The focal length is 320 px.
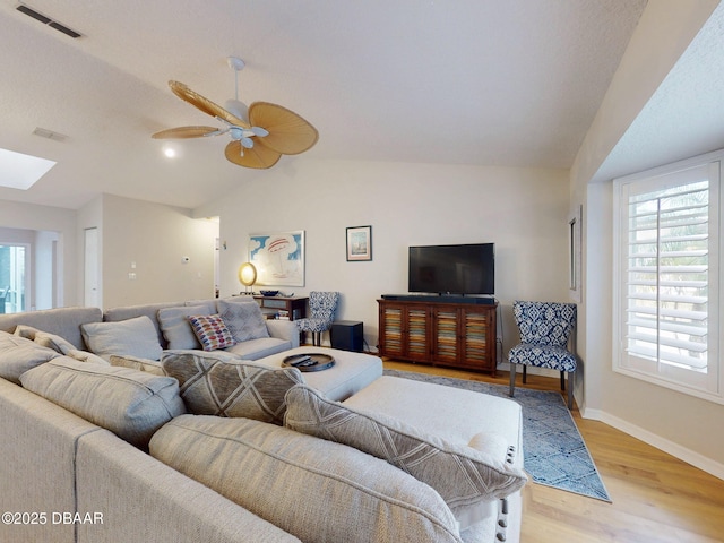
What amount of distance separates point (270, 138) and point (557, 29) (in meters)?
1.89

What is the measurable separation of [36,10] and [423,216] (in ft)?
12.5

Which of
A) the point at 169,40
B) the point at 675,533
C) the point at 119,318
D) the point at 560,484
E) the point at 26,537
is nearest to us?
the point at 26,537

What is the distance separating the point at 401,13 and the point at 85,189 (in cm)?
556

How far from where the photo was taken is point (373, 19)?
1.73 meters

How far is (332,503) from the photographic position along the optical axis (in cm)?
58

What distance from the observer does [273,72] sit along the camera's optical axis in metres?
2.48

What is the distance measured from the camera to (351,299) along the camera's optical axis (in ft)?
15.9

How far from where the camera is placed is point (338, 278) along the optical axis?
494 centimetres

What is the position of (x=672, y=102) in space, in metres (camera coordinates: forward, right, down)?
(1.42, 1.38, -0.75)

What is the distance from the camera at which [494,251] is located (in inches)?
152

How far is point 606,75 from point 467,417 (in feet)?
6.91

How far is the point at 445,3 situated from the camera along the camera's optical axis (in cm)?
154

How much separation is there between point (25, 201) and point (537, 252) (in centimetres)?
750

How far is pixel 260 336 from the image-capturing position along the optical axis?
3393mm

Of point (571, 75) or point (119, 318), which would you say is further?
point (119, 318)

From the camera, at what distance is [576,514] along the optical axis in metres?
1.59

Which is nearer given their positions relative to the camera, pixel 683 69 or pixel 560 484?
pixel 683 69

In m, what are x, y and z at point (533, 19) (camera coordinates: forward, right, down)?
(1.55, 0.83, -1.22)

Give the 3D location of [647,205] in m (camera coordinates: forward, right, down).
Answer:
(2.29, 2.05, -0.47)

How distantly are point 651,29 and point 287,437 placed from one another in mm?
2104

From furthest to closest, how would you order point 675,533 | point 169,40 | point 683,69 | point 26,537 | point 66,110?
point 66,110
point 169,40
point 675,533
point 683,69
point 26,537

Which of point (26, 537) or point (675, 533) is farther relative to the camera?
point (675, 533)
